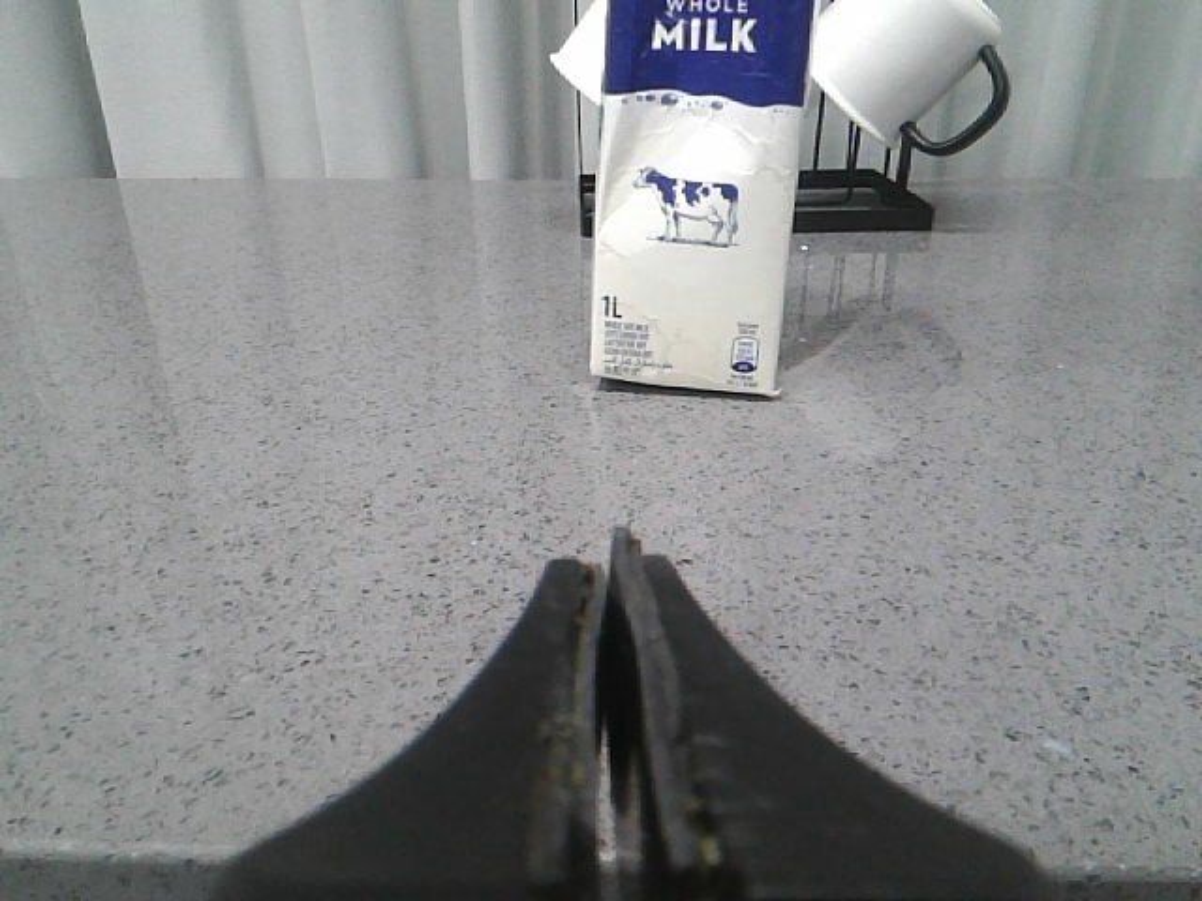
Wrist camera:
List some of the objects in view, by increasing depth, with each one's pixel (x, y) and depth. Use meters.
milk carton: [701, 128]; 0.323 m
white mug: [883, 62]; 0.525 m
black dish rack: [849, 198]; 0.653 m

